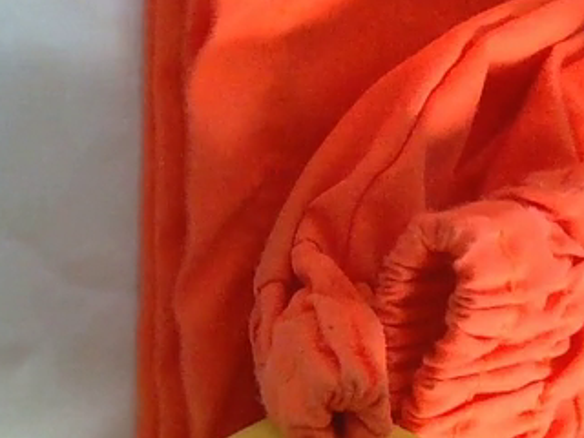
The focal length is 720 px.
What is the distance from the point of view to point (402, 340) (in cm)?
10.1

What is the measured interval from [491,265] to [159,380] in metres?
0.059

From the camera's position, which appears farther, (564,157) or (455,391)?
(564,157)

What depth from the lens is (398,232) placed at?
0.359ft

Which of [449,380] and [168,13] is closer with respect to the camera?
[449,380]

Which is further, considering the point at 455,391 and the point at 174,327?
the point at 174,327

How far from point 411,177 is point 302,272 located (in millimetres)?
25

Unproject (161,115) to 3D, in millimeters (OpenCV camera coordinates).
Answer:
(-22, -17, 122)

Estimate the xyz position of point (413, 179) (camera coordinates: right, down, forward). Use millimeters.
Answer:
(19, -6, 113)

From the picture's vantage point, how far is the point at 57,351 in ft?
0.381

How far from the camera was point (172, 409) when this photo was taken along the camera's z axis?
0.121m

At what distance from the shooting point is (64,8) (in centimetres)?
11.5

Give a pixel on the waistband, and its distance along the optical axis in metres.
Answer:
(499,303), 0.100 metres

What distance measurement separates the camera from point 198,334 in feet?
0.380

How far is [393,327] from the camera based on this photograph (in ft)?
0.331

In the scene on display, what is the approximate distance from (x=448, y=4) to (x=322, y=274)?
7.7 centimetres

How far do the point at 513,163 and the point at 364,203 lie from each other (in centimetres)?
3.4

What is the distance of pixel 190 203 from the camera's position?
0.389 ft
